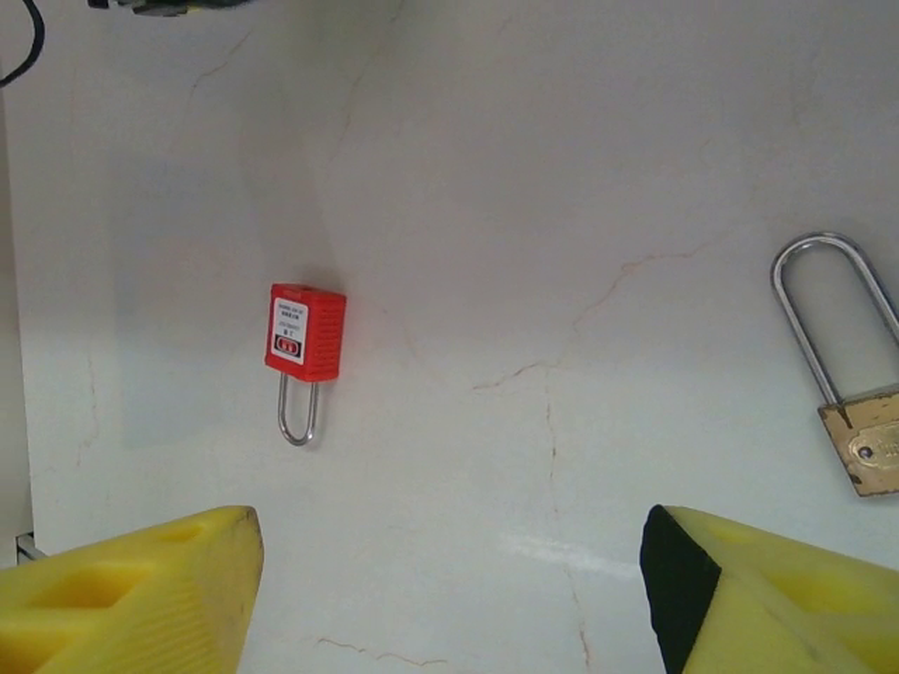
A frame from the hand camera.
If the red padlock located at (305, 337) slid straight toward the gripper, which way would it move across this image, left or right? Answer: right
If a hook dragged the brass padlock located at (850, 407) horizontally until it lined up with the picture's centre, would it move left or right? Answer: left
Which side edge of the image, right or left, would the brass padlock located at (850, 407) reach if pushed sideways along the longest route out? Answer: left
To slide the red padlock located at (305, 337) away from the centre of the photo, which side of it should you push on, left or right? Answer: right
